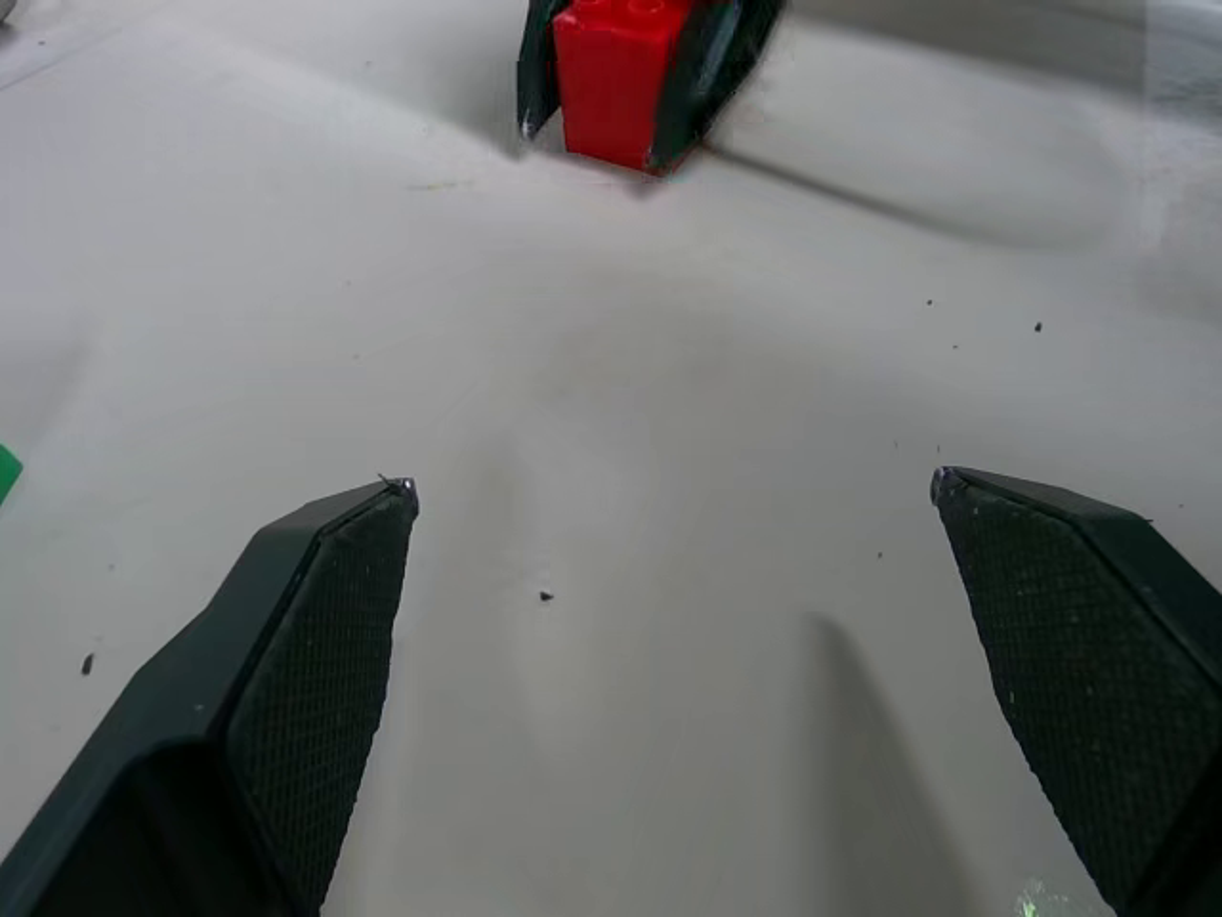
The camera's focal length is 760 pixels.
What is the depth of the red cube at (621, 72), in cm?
19.9
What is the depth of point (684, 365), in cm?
16.3
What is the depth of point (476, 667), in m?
0.124
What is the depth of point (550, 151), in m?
0.212
